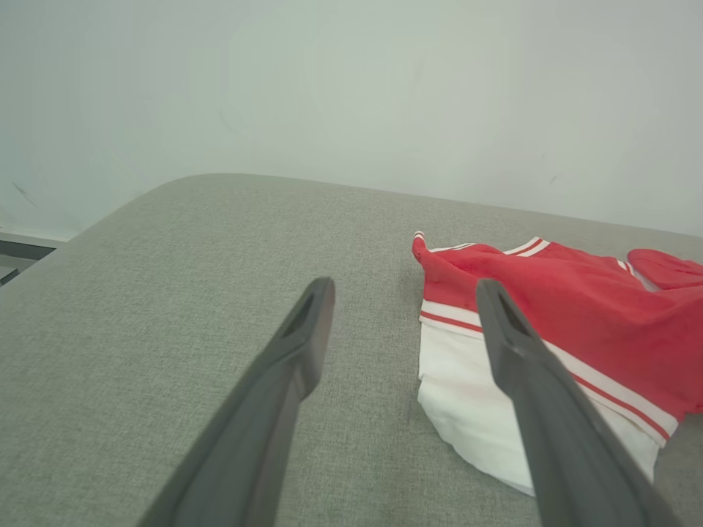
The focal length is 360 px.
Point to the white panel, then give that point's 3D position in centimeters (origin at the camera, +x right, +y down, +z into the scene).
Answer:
(458,395), at (6.0, 7.5, 19.2)

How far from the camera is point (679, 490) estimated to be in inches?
6.34

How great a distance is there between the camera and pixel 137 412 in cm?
19.9

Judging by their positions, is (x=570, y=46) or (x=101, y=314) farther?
(x=570, y=46)

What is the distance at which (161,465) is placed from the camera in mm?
177

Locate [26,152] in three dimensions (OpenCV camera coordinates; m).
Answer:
(-0.627, -0.215, 0.732)

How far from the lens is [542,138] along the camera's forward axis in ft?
1.864

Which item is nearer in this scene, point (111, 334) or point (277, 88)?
point (111, 334)

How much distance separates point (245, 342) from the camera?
0.237 metres

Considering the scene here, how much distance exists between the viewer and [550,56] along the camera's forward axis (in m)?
0.511

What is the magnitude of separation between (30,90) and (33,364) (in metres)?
0.689

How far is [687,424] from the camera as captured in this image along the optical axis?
0.619 ft

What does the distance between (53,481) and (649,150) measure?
2.648 feet

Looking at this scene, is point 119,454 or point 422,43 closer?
point 119,454

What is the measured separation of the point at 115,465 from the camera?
6.97 inches

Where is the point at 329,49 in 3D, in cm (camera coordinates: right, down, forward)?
(-3.3, -33.2, 56.0)

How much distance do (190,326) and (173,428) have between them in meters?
0.073

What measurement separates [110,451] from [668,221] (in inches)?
33.40
